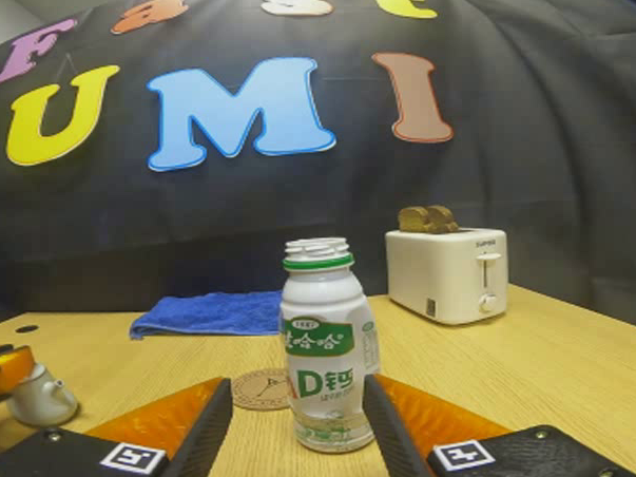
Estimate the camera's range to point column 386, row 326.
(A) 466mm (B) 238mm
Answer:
(A) 466mm
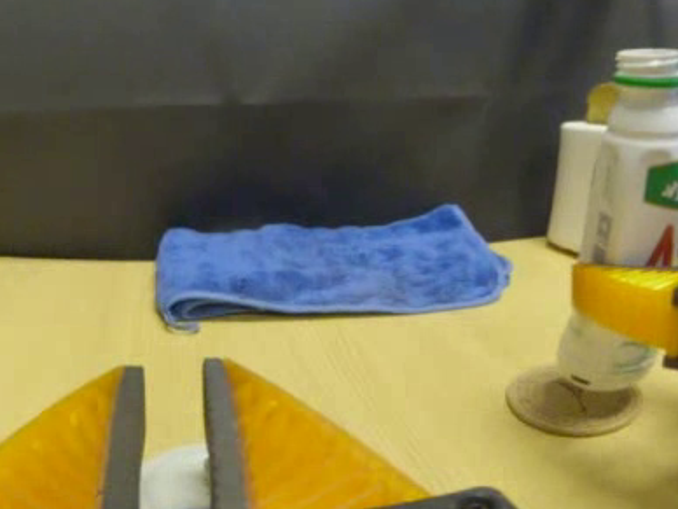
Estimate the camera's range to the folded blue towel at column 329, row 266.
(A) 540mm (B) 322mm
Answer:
(A) 540mm
